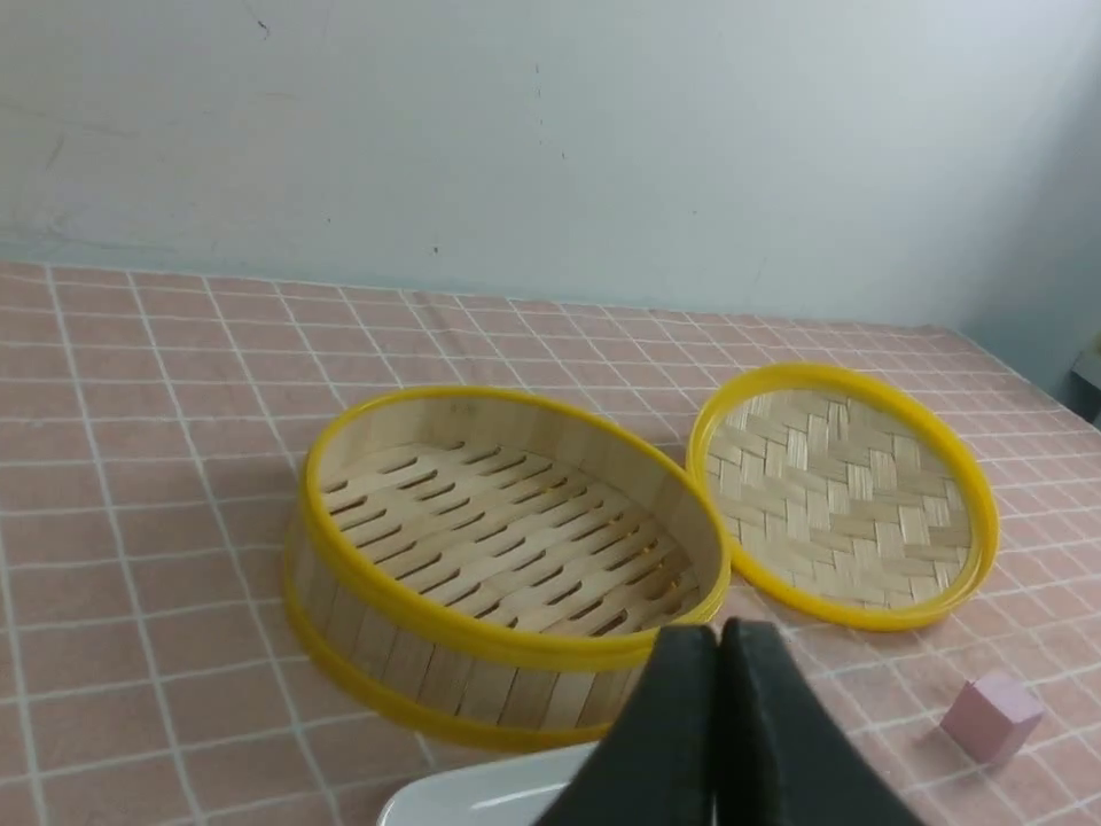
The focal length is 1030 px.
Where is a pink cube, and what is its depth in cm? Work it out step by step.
Position in the image: (993, 715)
Endpoints: (962, 746), (1023, 685)
Apparent size = sqrt((1023 - 962)**2 + (746 - 685)**2) = 86 px
Real size ~ 5.0 cm
Distance = focal length * real size / apparent size = 1030 * 5.0 / 86 = 59.9 cm
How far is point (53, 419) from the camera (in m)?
0.557
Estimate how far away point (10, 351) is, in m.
0.595
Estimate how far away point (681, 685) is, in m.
0.097
